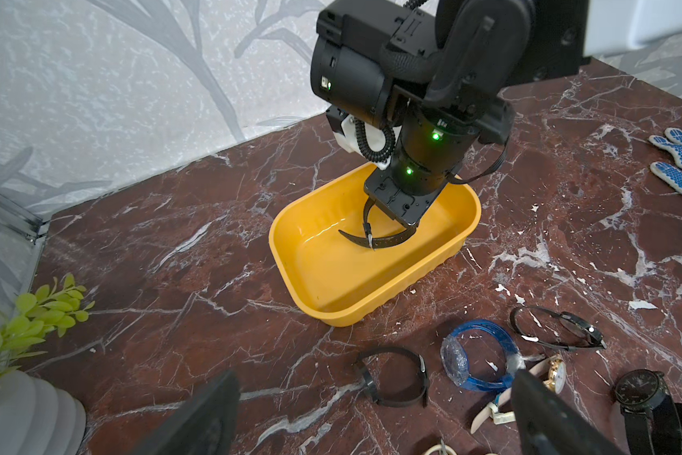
- How far do the fingertips need to slide left or right to match up with the black watch seen at (x=368, y=240), in cm?
- 1 cm to the left
- lateral delta fingertips to the spare watches seen at (x=393, y=381)
In cm, please.
- 2 cm to the right
- tcp to the spare watches seen at (x=393, y=381) along the approach axis, how far
In cm, please.
- 13 cm
- Please check if the fingers are aligned to the yellow storage box seen at (x=351, y=309) within 4.5 cm. Write 1 for yes and 0 for no.
- 0
